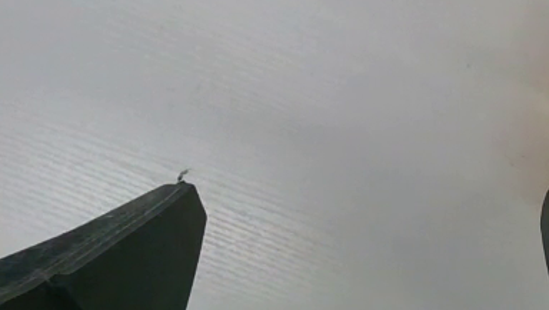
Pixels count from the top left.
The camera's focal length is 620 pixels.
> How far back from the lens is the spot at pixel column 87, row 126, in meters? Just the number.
0.341
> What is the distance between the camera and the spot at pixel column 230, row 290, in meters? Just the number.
0.334
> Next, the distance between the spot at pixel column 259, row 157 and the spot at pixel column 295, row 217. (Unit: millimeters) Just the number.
39
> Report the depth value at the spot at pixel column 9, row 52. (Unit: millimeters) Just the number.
343
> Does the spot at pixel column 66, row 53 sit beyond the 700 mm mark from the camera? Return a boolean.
false
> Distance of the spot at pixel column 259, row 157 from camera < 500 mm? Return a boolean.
true
